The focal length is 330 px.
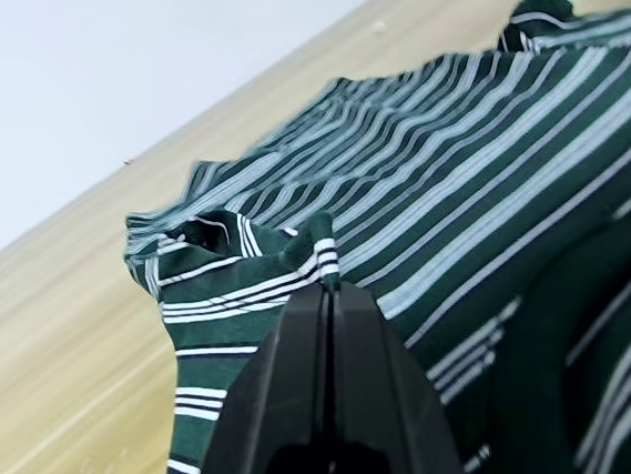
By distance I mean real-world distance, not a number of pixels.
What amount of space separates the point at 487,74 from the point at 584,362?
0.213 metres

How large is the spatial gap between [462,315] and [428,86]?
239 mm

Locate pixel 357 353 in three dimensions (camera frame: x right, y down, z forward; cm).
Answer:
(0.8, 2.3, 6.5)

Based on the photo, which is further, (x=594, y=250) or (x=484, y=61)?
(x=484, y=61)

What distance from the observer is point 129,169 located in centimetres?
55.2

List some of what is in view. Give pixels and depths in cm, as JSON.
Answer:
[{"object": "sleeve", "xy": [238, 263], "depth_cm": 17.0}]

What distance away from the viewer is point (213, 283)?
0.169 meters

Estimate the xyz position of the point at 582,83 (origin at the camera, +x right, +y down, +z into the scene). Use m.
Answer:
(0.146, -0.084, 0.187)

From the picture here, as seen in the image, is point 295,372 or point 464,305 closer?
point 295,372

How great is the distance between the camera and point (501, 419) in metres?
0.079

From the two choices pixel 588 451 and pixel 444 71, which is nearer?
pixel 588 451

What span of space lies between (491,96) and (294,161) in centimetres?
16.1

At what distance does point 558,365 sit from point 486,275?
44 millimetres

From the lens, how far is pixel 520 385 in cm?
8.4

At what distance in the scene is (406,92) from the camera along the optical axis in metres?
0.303

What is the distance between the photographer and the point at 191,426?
0.125 meters

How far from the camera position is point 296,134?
0.352m

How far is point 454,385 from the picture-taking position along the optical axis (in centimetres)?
9.2
